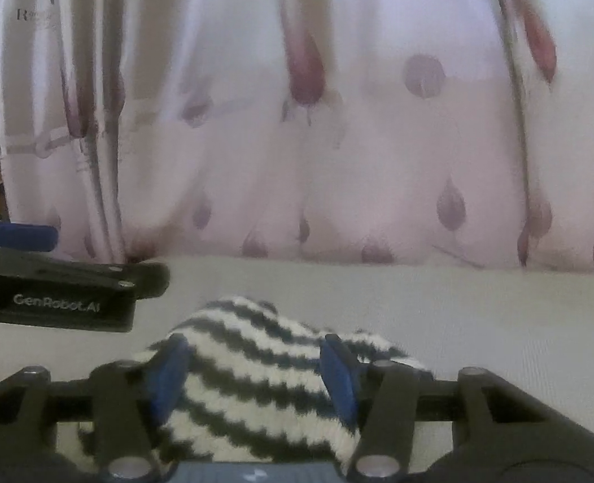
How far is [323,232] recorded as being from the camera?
75.6 centimetres

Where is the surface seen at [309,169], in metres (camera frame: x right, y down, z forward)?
(0.022, -0.125, 0.725)

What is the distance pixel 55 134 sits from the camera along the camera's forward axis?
0.97 m

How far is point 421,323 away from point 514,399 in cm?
41.9

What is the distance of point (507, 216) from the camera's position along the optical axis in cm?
64.0

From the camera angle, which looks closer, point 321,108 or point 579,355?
point 579,355

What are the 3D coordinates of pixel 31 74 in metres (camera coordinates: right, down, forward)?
(-0.770, -0.497, 0.986)

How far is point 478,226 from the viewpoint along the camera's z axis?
0.67m

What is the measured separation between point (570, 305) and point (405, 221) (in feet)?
1.06

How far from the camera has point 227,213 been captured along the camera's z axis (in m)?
0.85

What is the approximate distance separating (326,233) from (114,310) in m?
0.60

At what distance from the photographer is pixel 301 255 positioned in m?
0.79

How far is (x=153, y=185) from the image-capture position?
86.7 cm

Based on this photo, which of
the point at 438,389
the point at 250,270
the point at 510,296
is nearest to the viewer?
the point at 438,389

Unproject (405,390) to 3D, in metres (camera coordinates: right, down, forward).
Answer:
(0.023, 0.030, 0.080)

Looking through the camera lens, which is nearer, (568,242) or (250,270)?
(568,242)

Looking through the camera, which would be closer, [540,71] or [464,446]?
[464,446]

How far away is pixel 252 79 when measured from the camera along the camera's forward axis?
75.6 centimetres

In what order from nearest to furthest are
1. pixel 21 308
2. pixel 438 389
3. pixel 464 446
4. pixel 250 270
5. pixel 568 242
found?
1. pixel 464 446
2. pixel 438 389
3. pixel 21 308
4. pixel 568 242
5. pixel 250 270

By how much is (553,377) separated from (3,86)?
4.499 ft

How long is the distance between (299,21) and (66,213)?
79.3 centimetres

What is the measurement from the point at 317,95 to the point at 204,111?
0.861 ft

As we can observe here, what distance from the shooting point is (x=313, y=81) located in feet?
2.17
